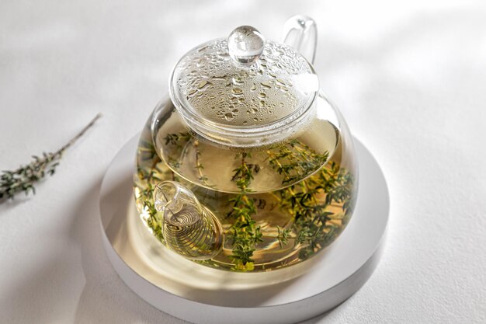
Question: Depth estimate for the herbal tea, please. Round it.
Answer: 0.57 meters from the camera.

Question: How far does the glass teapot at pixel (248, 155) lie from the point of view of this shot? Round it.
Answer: I'd say 0.56 meters.

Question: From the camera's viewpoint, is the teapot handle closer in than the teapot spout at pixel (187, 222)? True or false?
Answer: false

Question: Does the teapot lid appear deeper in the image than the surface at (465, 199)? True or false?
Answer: false

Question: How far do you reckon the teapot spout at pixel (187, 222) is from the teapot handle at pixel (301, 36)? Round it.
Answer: I'd say 0.15 meters.

